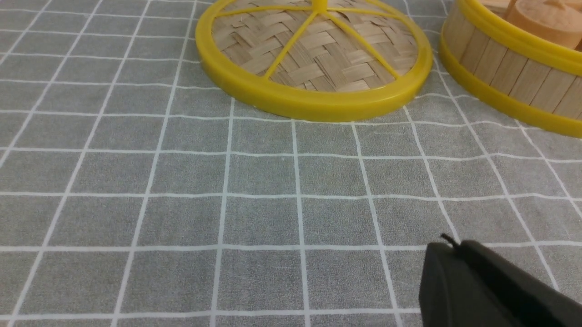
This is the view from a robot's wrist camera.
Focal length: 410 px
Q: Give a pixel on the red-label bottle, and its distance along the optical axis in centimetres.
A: Not visible
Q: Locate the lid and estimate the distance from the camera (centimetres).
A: column 313, row 58, 33.0 cm
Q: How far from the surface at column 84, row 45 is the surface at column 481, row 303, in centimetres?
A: Approx. 36.6 cm
